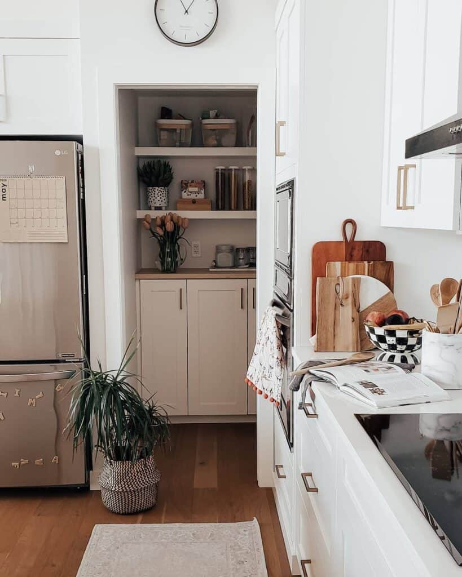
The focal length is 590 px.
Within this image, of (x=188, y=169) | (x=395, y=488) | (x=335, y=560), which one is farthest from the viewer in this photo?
(x=188, y=169)

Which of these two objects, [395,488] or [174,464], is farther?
[174,464]

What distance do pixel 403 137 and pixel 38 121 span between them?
181 cm

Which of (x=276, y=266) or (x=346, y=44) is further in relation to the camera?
(x=276, y=266)

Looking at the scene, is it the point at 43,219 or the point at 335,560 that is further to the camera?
the point at 43,219

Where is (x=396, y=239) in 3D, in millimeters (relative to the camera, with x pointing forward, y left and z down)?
(2205, -621, -183)

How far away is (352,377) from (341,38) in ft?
4.06

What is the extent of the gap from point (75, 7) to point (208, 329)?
6.40ft

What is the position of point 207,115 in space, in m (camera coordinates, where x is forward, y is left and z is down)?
(3.85, 0.15, -1.13)

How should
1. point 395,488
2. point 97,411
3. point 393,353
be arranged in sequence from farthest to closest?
point 97,411 → point 393,353 → point 395,488

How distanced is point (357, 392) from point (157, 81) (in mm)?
1850

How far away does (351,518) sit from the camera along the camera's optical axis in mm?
1329

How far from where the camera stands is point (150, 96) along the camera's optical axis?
394cm

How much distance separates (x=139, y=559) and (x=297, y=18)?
2213 mm

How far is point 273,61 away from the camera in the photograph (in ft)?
8.98

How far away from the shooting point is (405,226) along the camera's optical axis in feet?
6.10

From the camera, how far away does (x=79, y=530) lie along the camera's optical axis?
263 cm

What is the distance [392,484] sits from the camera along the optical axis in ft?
3.49

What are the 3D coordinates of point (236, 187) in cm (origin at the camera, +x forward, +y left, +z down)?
(388, -3, -67)

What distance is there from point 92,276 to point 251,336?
1.23 meters

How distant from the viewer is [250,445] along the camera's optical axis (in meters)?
3.57

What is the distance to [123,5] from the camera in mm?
2678

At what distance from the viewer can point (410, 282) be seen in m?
2.20
